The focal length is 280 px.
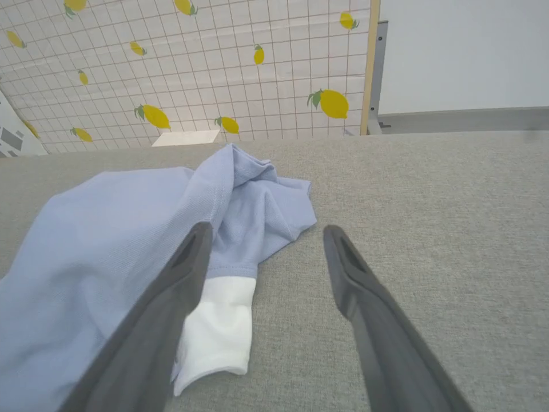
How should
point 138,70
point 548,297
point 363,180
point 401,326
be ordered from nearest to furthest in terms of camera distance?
point 401,326
point 548,297
point 363,180
point 138,70

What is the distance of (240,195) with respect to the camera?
0.230 m

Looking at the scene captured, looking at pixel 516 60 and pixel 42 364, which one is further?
pixel 516 60

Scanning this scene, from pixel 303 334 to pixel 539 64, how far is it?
106.2 cm

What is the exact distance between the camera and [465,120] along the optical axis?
88.4 centimetres

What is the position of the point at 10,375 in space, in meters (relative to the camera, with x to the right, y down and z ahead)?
(-0.134, 0.086, 0.131)

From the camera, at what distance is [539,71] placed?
80.6 centimetres

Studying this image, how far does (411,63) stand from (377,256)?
83.3 centimetres

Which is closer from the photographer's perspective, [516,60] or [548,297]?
[548,297]

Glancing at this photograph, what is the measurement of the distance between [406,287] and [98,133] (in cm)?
106.4

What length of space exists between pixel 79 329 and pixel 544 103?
1223 millimetres

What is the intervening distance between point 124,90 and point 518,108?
120.1 cm

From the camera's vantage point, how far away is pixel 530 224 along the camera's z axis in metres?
0.228

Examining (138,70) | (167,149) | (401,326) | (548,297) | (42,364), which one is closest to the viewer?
(401,326)

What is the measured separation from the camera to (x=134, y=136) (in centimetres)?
92.7

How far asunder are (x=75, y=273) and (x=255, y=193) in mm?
131

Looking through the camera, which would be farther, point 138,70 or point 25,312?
point 138,70

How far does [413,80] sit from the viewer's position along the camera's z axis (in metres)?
0.869

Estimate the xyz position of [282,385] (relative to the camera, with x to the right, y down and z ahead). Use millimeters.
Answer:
(5, 102, 160)

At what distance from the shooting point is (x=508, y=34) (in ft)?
2.486

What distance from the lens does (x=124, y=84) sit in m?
0.810

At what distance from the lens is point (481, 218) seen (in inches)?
9.29

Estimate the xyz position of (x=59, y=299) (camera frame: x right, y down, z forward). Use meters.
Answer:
(-0.115, 0.050, 0.143)
